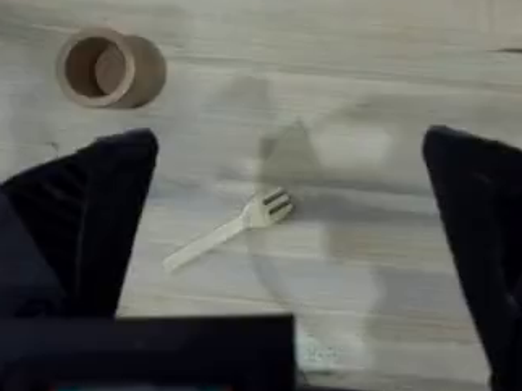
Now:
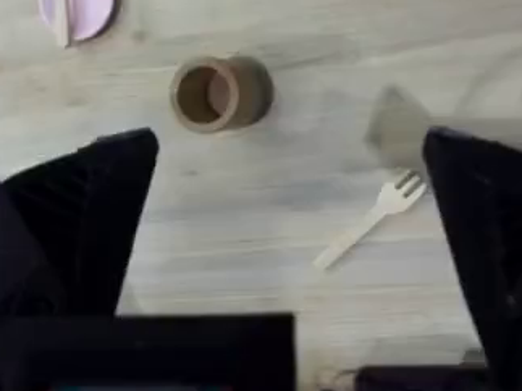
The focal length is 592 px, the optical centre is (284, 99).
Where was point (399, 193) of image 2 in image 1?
[266, 208]
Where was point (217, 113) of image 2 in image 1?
[101, 90]
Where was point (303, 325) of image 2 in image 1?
hidden
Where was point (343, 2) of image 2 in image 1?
[255, 12]
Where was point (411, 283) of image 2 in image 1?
[254, 297]
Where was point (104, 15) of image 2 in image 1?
out of view
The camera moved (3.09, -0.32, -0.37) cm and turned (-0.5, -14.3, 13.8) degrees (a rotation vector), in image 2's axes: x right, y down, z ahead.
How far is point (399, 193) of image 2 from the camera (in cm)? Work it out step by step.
In image 1: (266, 208)
Lens distortion: small
With the camera's turn undone = (266, 208) rotated by (0.5, 14.3, -13.8) degrees = (441, 189)
Disparity in x = 441 − 399 = 42 px
Pixels from centre = 441 − 284 = 157 px
Depth = (focal length × move right − pixels from centre × move ahead) ÷ disparity = (592 × 3.09 − 157 × (-0.37)) ÷ 42 = (1829.28 − (-58.09)) ÷ 42 = 1887.37 ÷ 42 = 44.9 cm
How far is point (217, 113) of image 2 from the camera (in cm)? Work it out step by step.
In image 1: (101, 90)
Lens distortion: small
With the camera's turn undone = (101, 90) rotated by (0.5, 14.3, -13.8) degrees = (255, 110)
Disparity in x = 255 − 217 = 38 px
Pixels from centre = 255 − 284 = -29 px
Depth = (focal length × move right − pixels from centre × move ahead) ÷ disparity = (592 × 3.09 − (-29) × (-0.37)) ÷ 38 = (1829.28 − 10.73) ÷ 38 = 1818.55 ÷ 38 = 47.9 cm
